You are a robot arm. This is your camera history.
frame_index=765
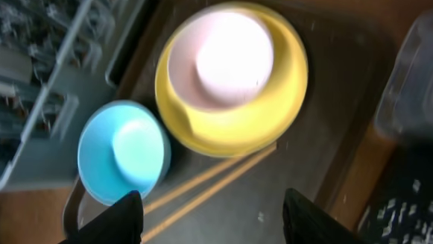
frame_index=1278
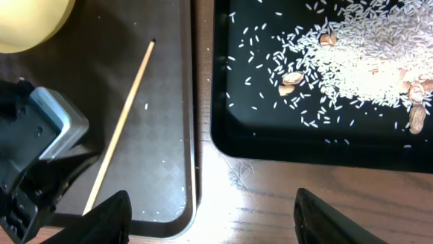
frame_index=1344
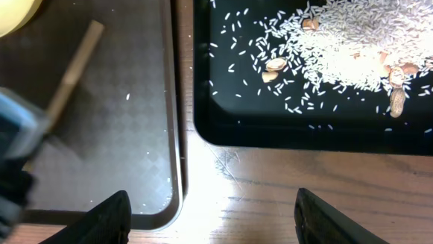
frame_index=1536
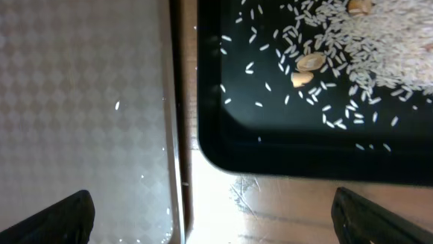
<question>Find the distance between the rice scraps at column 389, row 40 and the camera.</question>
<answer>16.7 centimetres</answer>
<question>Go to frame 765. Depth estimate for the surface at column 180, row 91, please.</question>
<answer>28.5 centimetres</answer>
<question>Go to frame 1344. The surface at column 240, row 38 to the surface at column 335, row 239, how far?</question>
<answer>20.5 centimetres</answer>
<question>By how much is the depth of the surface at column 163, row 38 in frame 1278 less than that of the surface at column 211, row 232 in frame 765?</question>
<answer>3.9 centimetres</answer>
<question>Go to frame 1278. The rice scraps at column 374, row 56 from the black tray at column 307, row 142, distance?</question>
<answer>10.1 centimetres</answer>
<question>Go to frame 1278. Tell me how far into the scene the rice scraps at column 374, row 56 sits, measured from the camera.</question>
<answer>22.8 centimetres</answer>
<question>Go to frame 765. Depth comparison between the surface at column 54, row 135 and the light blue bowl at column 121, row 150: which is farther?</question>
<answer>The light blue bowl at column 121, row 150</answer>
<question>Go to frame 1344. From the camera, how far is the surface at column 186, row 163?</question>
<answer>27.6 centimetres</answer>
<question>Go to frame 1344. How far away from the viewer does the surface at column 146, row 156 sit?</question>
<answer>27.4 centimetres</answer>
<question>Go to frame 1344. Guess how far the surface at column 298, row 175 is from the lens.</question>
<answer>26.9 centimetres</answer>
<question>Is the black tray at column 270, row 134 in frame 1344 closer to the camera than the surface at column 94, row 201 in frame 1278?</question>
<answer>Yep</answer>
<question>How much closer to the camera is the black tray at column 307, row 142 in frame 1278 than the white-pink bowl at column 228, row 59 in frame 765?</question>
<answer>5.4 centimetres</answer>
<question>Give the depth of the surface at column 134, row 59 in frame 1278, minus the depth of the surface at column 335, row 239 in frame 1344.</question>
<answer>19.4 centimetres</answer>
